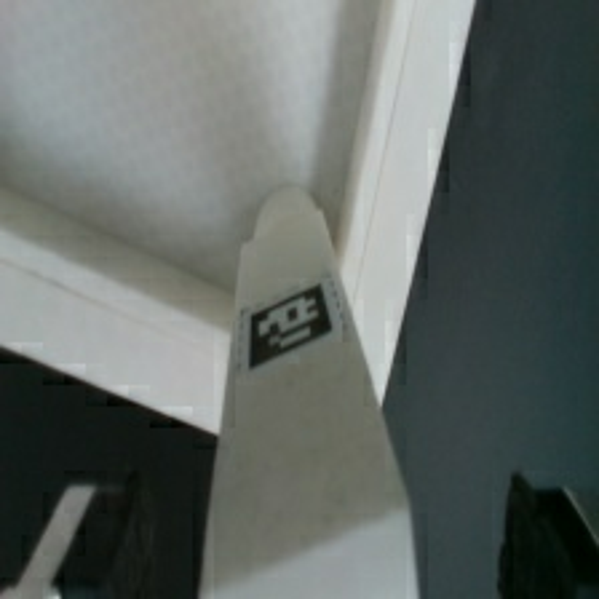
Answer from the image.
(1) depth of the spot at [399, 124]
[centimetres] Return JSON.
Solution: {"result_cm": 15.8}
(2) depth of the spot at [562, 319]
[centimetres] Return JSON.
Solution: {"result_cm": 20.9}
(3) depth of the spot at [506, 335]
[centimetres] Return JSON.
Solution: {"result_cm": 20.9}
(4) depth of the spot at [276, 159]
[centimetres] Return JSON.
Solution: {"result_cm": 18.3}
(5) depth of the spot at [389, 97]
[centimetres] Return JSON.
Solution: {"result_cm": 15.6}
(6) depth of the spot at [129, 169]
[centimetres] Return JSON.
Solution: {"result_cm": 18.1}
